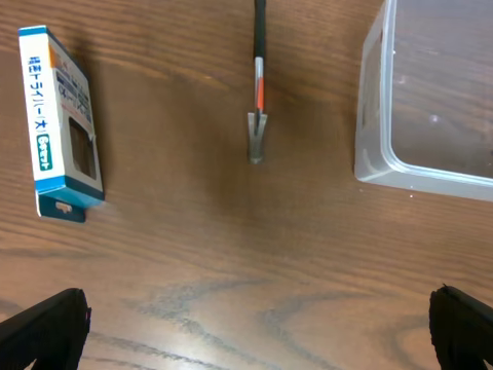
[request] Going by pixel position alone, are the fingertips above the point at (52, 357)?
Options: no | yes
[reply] yes
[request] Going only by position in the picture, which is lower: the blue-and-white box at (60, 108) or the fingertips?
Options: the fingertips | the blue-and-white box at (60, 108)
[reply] the fingertips
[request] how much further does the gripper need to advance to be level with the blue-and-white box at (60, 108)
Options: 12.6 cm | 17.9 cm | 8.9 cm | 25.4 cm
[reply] 17.9 cm
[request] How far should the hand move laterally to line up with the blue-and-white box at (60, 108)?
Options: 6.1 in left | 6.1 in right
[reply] 6.1 in left
